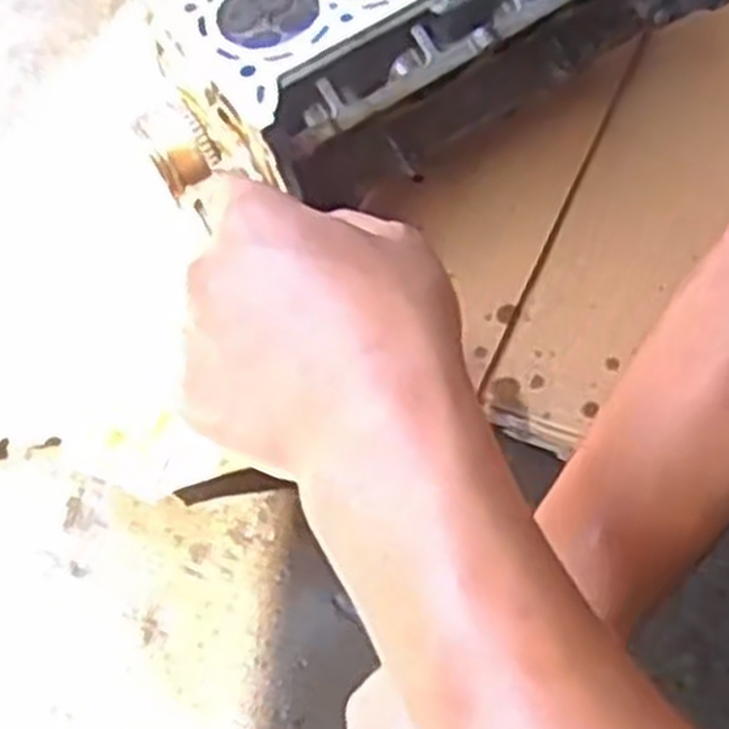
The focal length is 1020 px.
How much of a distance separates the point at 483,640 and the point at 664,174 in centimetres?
71.5

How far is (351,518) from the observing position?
27.7 cm

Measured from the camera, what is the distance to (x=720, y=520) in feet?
1.188

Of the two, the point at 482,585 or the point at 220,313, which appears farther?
the point at 220,313

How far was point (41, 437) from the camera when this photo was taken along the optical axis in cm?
75.5

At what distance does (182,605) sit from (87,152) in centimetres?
37.8

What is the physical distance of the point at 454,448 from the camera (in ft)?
0.882

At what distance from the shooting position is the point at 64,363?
764 mm

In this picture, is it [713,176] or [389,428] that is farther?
[713,176]

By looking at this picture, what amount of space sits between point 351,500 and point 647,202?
0.654m

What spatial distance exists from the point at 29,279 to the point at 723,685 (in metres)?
0.583

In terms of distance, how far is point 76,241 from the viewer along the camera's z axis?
81.8 cm

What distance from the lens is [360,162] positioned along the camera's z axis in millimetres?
792

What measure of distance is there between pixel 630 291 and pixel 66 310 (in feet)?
1.432

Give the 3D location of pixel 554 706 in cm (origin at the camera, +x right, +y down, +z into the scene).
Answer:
(4.5, 8.0, 23.5)

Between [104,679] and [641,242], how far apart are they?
52.4cm

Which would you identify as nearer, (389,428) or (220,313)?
(389,428)

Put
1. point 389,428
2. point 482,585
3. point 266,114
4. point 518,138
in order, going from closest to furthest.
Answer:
point 482,585, point 389,428, point 266,114, point 518,138

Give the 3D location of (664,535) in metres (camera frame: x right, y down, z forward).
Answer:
(0.109, 0.062, 0.364)

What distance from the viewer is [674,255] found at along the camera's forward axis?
82.2 centimetres

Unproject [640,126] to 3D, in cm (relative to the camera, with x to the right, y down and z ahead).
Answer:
(24.9, -21.4, 90.6)

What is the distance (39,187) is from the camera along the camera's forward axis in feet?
2.781

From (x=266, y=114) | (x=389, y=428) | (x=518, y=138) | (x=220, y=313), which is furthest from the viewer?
(x=518, y=138)
